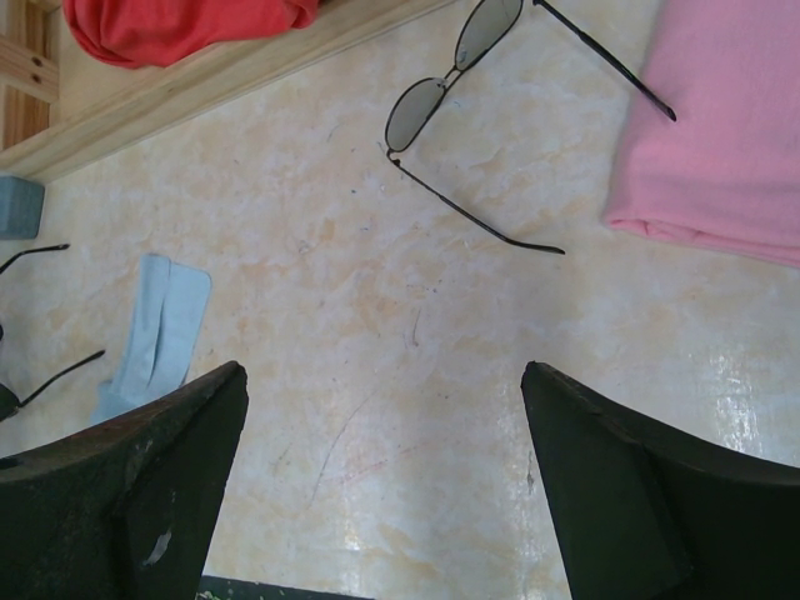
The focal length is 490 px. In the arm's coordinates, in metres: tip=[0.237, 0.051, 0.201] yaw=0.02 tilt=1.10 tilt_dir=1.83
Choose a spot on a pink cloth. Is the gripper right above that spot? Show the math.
Pink cloth: at (725, 138)
Spot straight below the gripper: (513, 380)
Error right in the image ≈ 0.128 m
Error up in the image ≈ 0.131 m
Image right, in the arm's axes = (cos(yaw), sin(yaw)) = (cos(0.02), sin(0.02)) = (1.000, 0.020)
Image up, in the arm's axes = (-sin(yaw), cos(yaw)) = (-0.020, 1.000)
Move = error right × image right + error up × image up = 0.128 × (1.000, 0.020) + 0.131 × (-0.020, 1.000) = (0.125, 0.134) m
New position = tip + move = (0.237, 0.051) + (0.125, 0.134) = (0.362, 0.185) m
Length of the move = √(0.125² + 0.134²) = 0.183 m
Lined up (within 0.02 m)? 0.183 ≥ 0.02, so no
